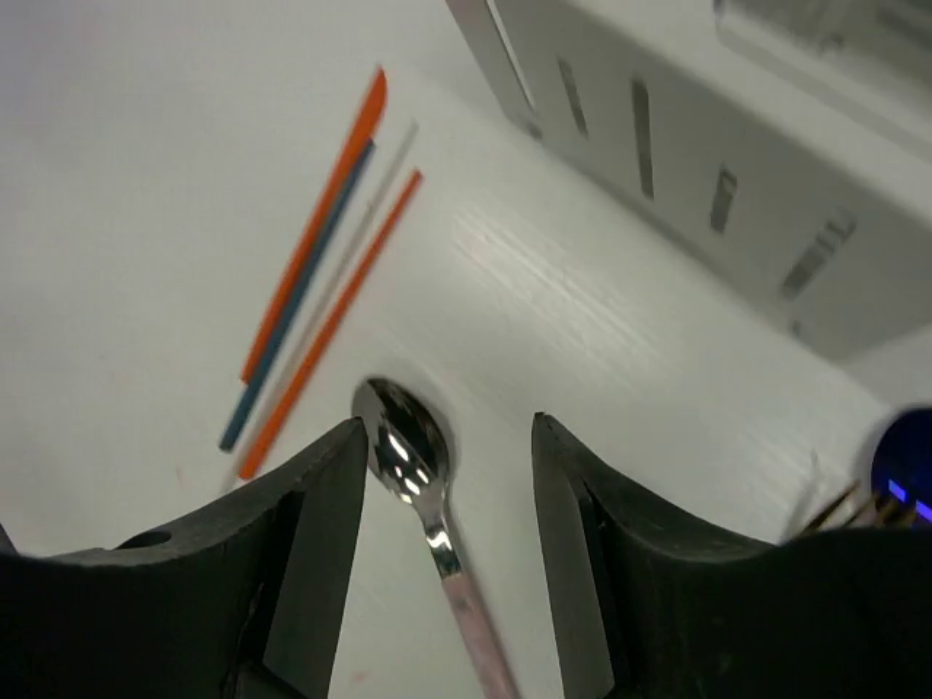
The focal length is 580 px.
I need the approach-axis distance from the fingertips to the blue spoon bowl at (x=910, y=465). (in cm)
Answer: About 2 centimeters along the axis.
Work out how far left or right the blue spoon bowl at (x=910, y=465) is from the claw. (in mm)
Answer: Roughly 163 millimeters to the right for the blue spoon bowl at (x=910, y=465).
